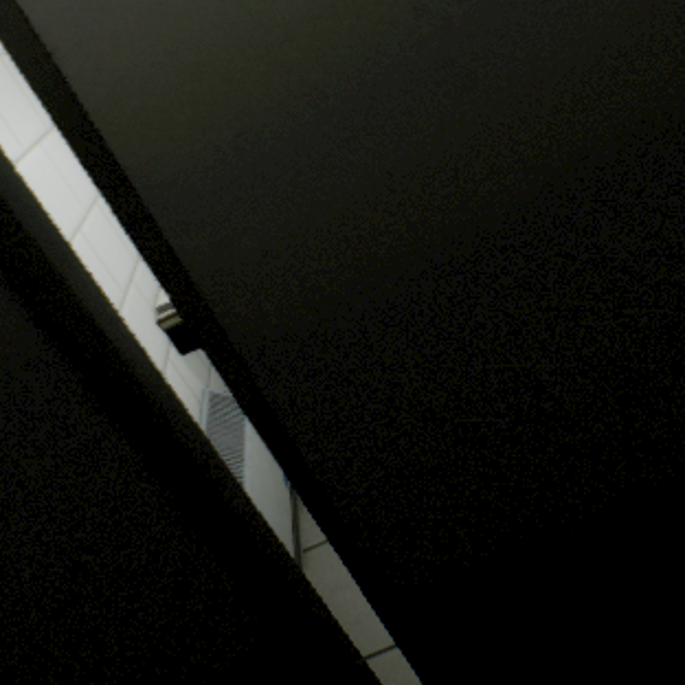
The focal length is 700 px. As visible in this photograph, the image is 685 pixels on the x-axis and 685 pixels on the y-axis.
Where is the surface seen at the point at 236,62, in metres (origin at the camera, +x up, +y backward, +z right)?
(0.25, -0.60, -0.09)

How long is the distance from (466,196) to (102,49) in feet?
1.16

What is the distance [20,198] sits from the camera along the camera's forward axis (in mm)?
534

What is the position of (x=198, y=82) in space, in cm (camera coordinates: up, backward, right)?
(23, -61, -13)

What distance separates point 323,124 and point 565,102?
0.22 metres

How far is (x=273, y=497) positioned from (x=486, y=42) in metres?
1.95

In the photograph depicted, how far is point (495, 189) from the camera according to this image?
66 cm

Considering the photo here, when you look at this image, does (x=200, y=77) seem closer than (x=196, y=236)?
Yes

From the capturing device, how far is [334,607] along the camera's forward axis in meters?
2.35

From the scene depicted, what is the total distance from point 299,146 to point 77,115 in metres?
0.20

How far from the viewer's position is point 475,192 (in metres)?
0.66

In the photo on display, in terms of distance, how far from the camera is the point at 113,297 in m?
2.11

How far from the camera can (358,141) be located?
0.64 metres

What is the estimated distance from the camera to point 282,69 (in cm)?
60

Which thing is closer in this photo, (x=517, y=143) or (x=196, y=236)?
(x=517, y=143)

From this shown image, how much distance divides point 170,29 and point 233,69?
61 millimetres

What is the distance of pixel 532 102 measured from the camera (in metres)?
0.61

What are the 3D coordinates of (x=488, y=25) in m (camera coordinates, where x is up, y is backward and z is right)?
(0.27, -0.57, 0.12)

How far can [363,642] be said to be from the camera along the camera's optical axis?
220 cm

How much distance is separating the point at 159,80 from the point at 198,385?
1950 millimetres
